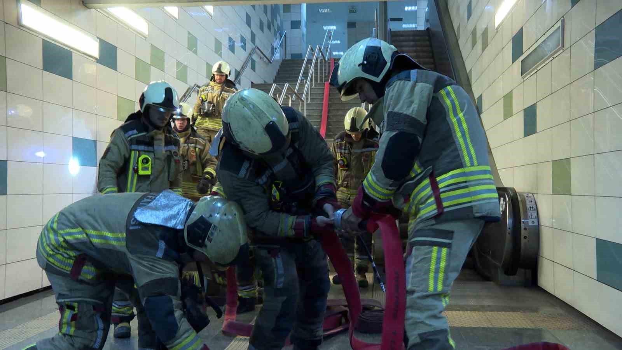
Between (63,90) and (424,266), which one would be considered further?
(63,90)

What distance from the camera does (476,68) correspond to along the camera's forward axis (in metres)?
6.00

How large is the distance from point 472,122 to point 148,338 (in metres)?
1.89

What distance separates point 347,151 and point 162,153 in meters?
2.12

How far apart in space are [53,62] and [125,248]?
3.37 metres

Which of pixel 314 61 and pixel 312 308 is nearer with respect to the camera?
pixel 312 308

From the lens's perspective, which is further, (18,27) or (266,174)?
(18,27)

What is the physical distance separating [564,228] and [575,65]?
53.1 inches

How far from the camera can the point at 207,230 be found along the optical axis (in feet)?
5.40

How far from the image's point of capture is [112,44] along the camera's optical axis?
16.5ft

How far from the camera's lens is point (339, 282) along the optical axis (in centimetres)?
414

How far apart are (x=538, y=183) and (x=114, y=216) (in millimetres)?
3768

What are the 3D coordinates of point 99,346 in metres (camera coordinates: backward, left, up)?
(-1.86, 0.95, -0.77)

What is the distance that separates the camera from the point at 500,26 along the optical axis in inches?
198

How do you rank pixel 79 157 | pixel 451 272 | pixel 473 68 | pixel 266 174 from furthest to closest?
pixel 473 68 > pixel 79 157 > pixel 266 174 > pixel 451 272

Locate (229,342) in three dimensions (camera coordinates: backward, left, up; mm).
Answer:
(-2781, 544, -1121)

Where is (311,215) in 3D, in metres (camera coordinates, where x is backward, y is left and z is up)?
(-2.18, 0.00, -0.21)

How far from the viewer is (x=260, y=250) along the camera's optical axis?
2145mm

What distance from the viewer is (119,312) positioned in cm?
293

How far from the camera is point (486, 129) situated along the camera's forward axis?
551 cm

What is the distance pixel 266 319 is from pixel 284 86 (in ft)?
21.8

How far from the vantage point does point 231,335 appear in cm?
288

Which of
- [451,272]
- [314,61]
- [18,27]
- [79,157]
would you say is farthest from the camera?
[314,61]
